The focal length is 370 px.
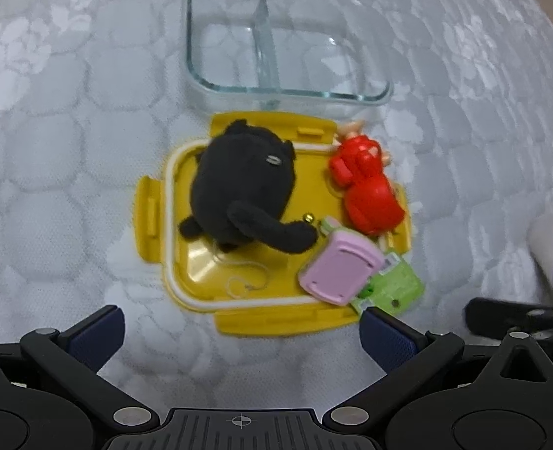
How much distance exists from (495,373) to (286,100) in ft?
0.85

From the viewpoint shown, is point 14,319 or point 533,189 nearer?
point 14,319

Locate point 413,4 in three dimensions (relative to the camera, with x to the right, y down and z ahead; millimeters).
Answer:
(204, -313, 440)

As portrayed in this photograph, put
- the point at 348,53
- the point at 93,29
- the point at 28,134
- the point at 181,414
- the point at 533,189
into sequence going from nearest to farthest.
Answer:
1. the point at 181,414
2. the point at 28,134
3. the point at 93,29
4. the point at 348,53
5. the point at 533,189

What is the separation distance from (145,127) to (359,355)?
0.856 feet

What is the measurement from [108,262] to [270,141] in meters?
0.15

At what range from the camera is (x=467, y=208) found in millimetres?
363

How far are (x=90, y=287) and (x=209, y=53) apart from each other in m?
0.24

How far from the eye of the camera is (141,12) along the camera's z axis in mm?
317

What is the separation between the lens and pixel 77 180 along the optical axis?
0.860 feet

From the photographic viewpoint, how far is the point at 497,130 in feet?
1.36

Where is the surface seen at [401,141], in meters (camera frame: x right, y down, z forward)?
(0.128, -0.084, 0.357)

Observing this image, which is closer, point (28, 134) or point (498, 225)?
point (28, 134)

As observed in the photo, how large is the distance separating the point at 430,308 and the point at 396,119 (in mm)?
192

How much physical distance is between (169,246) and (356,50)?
29.4cm

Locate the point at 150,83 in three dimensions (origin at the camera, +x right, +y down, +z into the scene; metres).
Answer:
(-0.110, -0.127, 0.300)

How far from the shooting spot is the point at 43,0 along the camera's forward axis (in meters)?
0.29

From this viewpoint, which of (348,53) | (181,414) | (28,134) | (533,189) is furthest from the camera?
(533,189)

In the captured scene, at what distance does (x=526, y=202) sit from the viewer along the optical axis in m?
0.40

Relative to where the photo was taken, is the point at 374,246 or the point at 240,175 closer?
the point at 240,175

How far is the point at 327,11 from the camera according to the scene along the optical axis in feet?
1.26

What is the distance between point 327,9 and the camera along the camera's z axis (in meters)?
0.39

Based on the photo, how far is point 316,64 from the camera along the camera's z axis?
1.168ft
